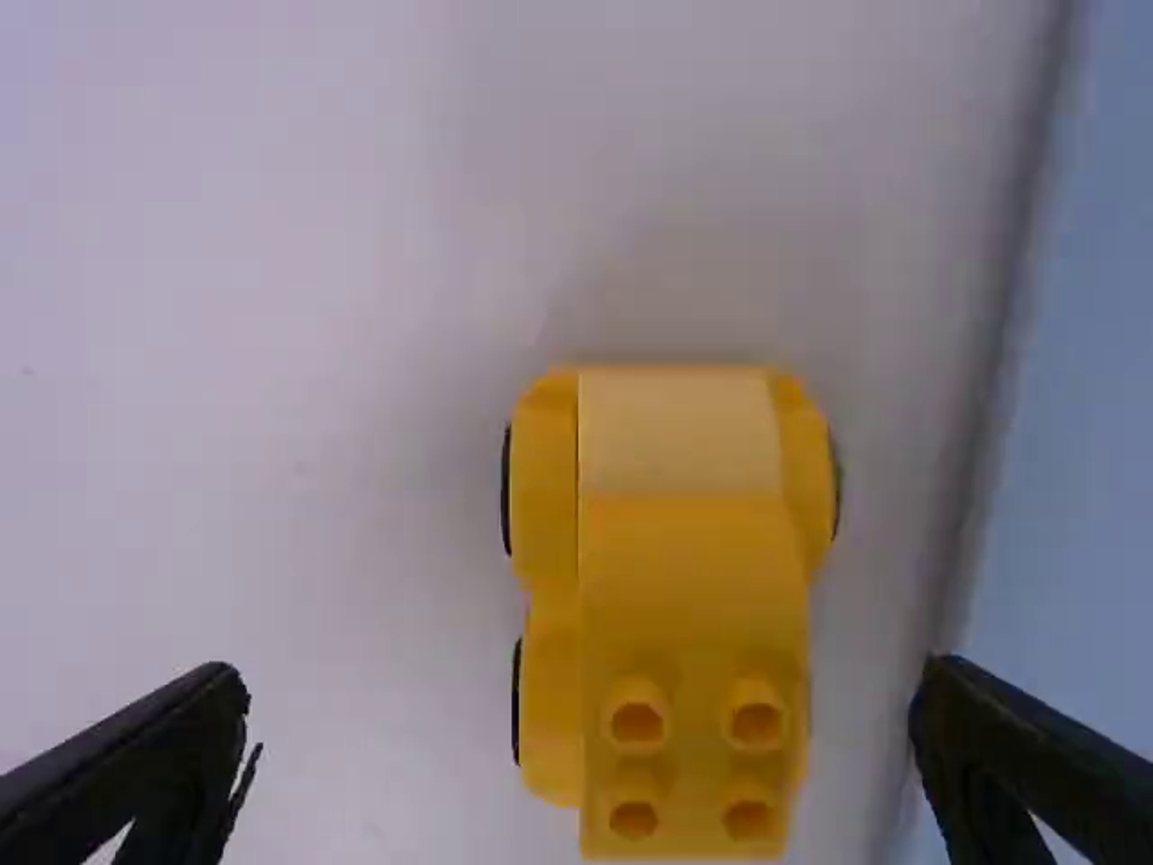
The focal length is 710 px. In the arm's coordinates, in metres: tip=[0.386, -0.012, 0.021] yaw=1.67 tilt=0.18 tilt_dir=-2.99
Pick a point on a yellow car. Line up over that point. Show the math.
Yellow car: at (685, 561)
Where the gripper would land: (583, 700)
Error right in the picture ≈ 0.014 m
Error up in the picture ≈ 0.017 m
Picture right, in the arm's axes = (cos(yaw), sin(yaw)) = (cos(1.67), sin(1.67)) = (-0.099, 0.995)
Picture up, in the arm's axes = (-sin(yaw), cos(yaw)) = (-0.995, -0.099)
Move = error right × picture right + error up × picture up = 0.014 × (-0.099, 0.995) + 0.017 × (-0.995, -0.099) = (-0.018, 0.012) m
Target = tip + move = (0.386, -0.012) + (-0.018, 0.012) = (0.368, 0.000) m
Distance to move = √((-0.018)² + 0.012²) = 0.022 m
Lined up before the move (within 0.02 m)? 0.022 ≥ 0.02, so no
